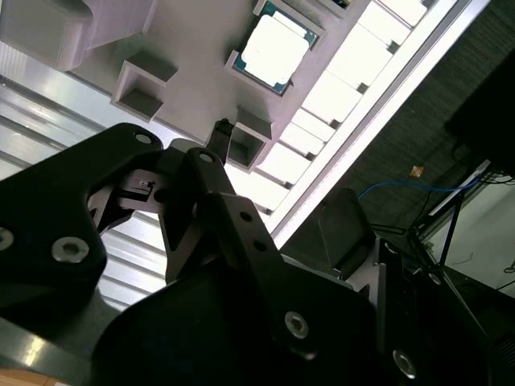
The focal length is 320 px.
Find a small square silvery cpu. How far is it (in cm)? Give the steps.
Position in the image: (279, 42)
Opposite edges: (251, 34), (299, 64)
Size in pixels = √((299 - 251)² + (64 - 34)²) = 57 px
Actual size ≈ 4.5 cm
Distance = focal length · actual size / size in pixels = 320 · 4.5 / 57 = 25.3 cm
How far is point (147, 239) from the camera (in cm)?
38.2
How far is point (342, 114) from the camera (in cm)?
29.8
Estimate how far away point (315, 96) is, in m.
0.288
